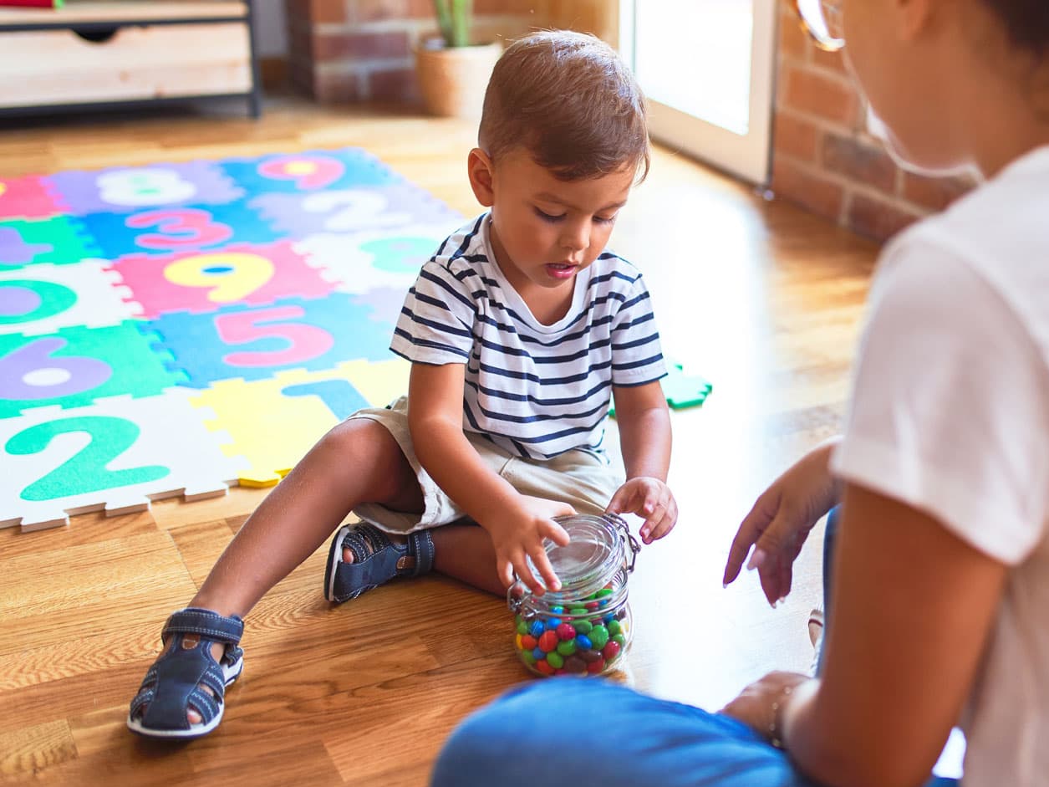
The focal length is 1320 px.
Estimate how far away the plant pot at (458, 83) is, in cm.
355.3
